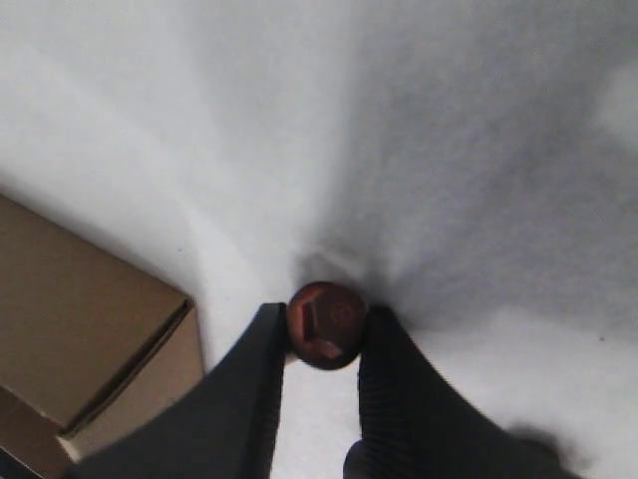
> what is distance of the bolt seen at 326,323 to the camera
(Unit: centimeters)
about 10.7 centimeters
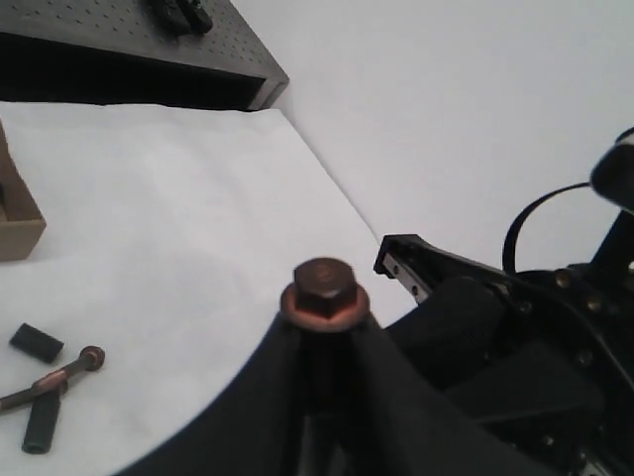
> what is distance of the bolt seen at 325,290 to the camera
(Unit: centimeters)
about 9.9 centimeters
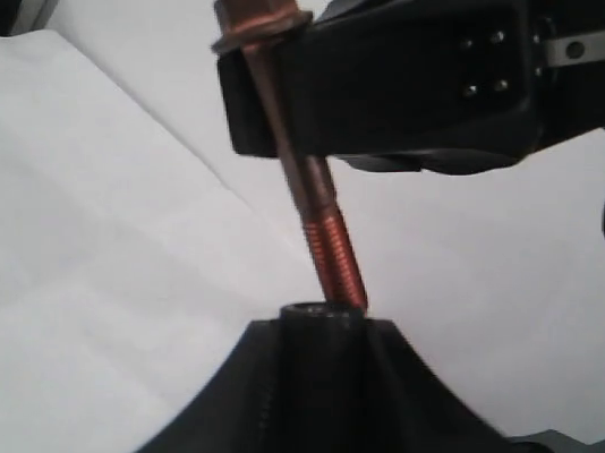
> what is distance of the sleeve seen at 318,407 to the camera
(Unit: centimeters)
about 10.6 centimeters
